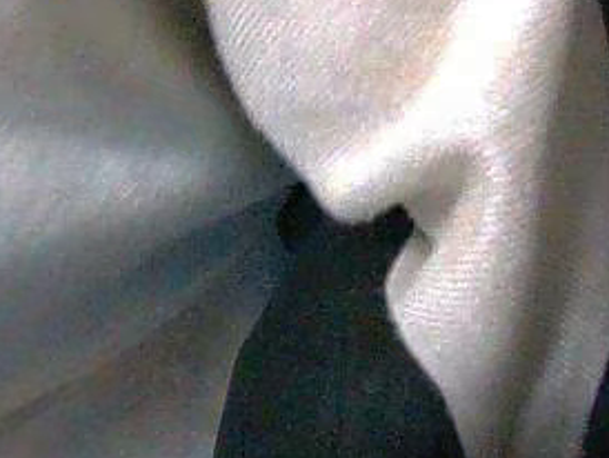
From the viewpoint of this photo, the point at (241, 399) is 6.5cm away.
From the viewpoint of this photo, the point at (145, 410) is 9.1cm away.
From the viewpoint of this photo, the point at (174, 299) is 8.3cm away.
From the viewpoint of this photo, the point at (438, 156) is 5.7cm away.
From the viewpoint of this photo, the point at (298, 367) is 6.2cm away.
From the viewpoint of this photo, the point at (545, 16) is 5.3cm away.
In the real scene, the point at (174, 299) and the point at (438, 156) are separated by 3.5cm, point to point.
